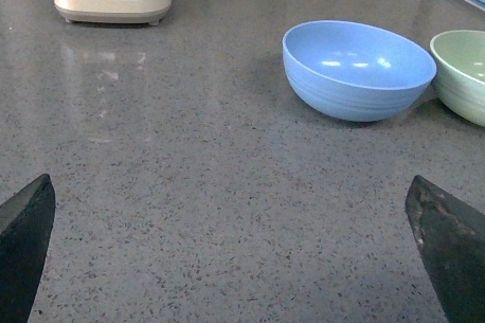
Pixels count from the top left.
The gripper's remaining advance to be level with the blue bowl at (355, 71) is 313 millimetres.
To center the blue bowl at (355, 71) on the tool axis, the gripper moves 164 millimetres right and 120 millimetres down.
